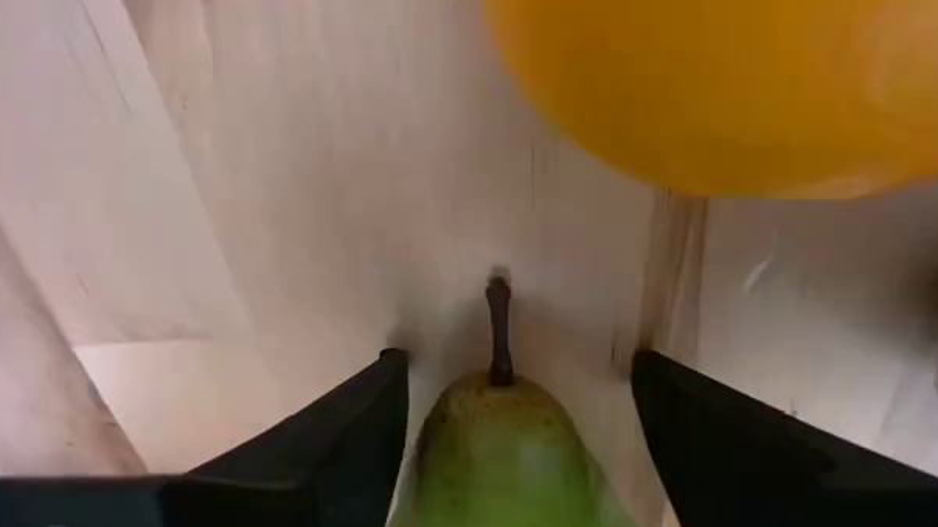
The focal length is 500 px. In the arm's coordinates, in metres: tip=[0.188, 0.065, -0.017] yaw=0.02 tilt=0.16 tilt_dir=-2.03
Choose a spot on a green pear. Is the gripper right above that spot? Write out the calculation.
Green pear: at (502, 467)
Going straight down, the gripper lands at: (529, 369)
Gap right in the image ≈ -0.005 m
Gap up in the image ≈ -0.005 m
Image right, in the arm's axes = (cos(yaw), sin(yaw)) = (cos(0.02), sin(0.02)) = (1.000, 0.020)
Image up, in the arm's axes = (-sin(yaw), cos(yaw)) = (-0.020, 1.000)
Move = gap right * image right + gap up * image up = -0.005 * (1.000, 0.020) + (-0.005) * (-0.020, 1.000) = (-0.005, -0.005) m
New position = tip + move = (0.188, 0.065) + (-0.005, -0.005) = (0.183, 0.060) m
Distance to move = sqrt((-0.005)^2 + (-0.005)^2) = 0.007 m
Lined up (within 0.02 m)? 0.007 < 0.02, so yes
